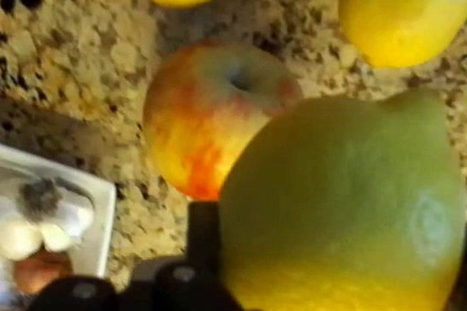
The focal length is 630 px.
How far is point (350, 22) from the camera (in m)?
0.286
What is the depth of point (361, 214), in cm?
12.8
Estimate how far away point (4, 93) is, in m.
0.397
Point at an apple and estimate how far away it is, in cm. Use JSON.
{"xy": [224, 85], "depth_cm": 29.0}
